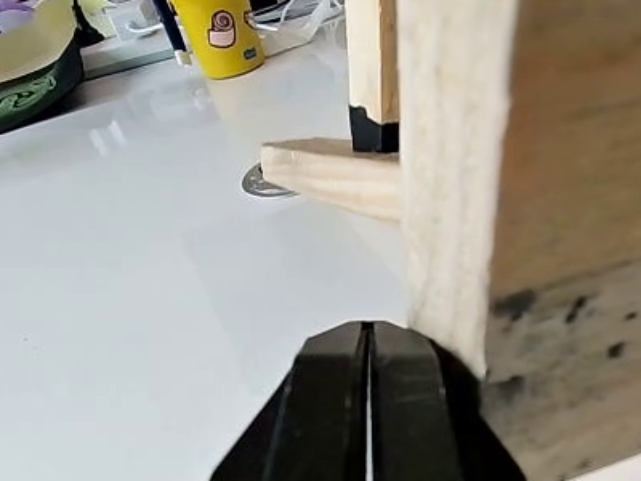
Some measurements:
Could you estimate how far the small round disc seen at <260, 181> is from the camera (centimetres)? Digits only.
31.6

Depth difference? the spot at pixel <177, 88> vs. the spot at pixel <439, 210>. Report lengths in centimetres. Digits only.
47.2

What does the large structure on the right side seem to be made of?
It seems to be made of wood.

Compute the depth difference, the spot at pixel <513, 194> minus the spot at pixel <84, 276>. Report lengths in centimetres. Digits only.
-21.2

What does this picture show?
A close view of a shiny white surface with a wooden structure on the right, black jaws at the bottom, a small round disc, and a yellow container among other items at the back.

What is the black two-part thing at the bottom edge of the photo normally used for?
It is normally used for gripping and picking up objects.

